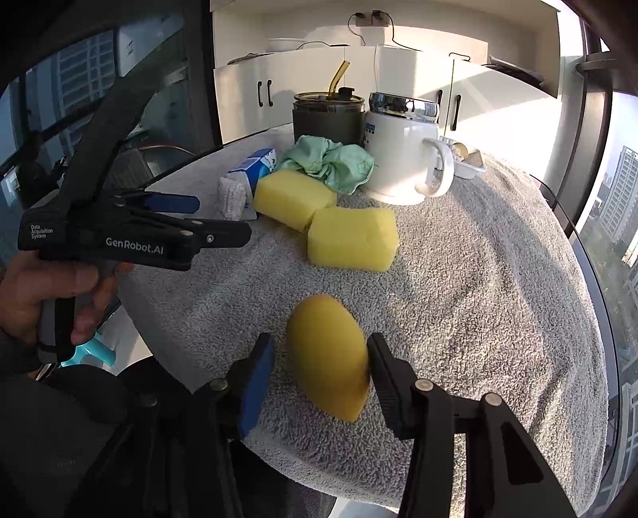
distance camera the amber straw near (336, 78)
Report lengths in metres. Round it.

Estimated at 0.22 m.

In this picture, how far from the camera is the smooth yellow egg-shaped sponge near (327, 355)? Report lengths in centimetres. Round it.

That's 10 cm.

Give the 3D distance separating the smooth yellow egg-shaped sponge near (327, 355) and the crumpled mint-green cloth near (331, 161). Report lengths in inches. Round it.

The distance is about 8 in.

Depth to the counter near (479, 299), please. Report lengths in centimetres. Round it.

The depth is 16 cm.

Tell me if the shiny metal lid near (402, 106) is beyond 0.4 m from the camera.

No.

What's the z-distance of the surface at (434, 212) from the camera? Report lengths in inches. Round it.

The depth is 10 in.

